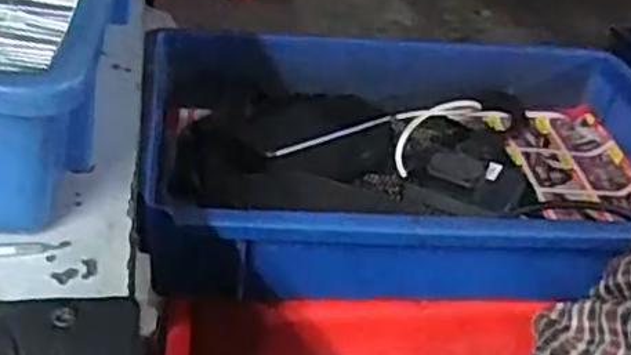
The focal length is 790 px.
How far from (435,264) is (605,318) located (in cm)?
18.7

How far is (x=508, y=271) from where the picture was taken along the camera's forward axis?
51.3cm

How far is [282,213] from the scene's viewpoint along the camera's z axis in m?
0.462

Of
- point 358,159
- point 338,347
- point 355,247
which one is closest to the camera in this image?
point 355,247

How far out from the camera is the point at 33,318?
0.875ft

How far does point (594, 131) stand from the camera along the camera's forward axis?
2.443ft

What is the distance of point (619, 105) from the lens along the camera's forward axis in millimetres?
729

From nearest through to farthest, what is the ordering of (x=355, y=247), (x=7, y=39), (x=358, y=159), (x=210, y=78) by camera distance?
(x=7, y=39) < (x=355, y=247) < (x=358, y=159) < (x=210, y=78)

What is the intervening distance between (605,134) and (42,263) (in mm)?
576

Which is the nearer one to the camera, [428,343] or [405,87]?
[428,343]

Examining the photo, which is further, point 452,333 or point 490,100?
point 490,100

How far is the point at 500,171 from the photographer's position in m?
0.612

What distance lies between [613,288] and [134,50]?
31.0 cm

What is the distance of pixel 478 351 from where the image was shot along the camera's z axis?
21.94 inches

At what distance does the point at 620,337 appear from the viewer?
1.009ft

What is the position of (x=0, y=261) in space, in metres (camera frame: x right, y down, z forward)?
(-0.123, 0.033, 0.306)

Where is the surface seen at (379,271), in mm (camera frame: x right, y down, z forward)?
(40, 59, 502)

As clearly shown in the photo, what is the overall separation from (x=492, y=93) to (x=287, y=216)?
34.4 centimetres

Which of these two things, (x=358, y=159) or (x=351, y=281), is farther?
(x=358, y=159)

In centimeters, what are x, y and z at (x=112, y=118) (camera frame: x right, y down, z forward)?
(-10.9, -3.2, 42.1)

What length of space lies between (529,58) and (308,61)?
20.7 cm

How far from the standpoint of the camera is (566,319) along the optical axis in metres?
0.331

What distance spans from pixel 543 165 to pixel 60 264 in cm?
49.3
